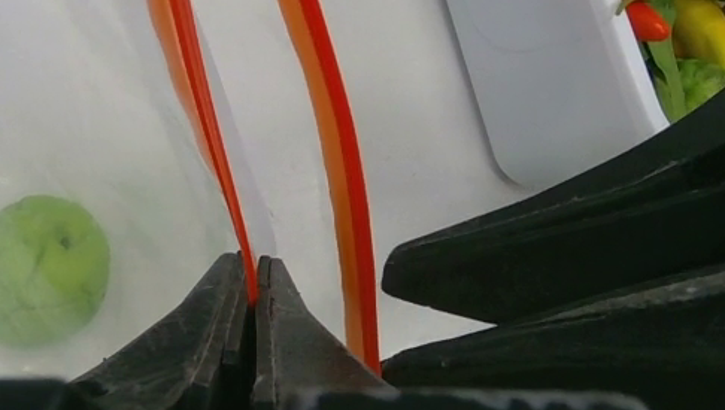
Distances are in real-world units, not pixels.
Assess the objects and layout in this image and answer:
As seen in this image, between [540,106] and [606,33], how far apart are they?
72mm

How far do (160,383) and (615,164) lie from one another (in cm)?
13.1

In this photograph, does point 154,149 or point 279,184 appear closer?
point 154,149

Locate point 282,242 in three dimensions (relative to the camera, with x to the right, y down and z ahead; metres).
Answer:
(-0.049, 0.022, 0.387)

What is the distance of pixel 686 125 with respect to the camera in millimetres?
167

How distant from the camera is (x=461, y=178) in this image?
18.45 inches

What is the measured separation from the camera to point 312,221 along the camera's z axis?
40.0 cm

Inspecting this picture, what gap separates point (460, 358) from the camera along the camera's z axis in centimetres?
13.8

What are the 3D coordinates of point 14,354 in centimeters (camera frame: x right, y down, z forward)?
(-17.1, 7.4, 29.8)

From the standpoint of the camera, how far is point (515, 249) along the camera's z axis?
0.553ft

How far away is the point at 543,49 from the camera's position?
0.408 m

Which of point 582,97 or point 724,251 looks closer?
point 724,251

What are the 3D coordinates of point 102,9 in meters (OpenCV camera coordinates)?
(-0.151, -0.113, 0.356)

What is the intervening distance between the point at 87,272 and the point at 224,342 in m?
0.255

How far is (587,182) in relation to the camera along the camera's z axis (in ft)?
0.554

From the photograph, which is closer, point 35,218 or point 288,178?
point 35,218

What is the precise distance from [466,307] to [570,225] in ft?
0.116

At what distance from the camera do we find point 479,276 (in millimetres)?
174

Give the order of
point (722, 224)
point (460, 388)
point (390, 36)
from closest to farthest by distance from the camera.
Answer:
1. point (460, 388)
2. point (722, 224)
3. point (390, 36)

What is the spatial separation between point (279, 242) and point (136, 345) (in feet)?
0.973

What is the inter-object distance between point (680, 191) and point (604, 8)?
226mm

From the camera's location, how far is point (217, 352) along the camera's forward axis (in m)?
0.090

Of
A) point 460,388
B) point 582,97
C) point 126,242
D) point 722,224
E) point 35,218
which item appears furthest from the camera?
point 582,97
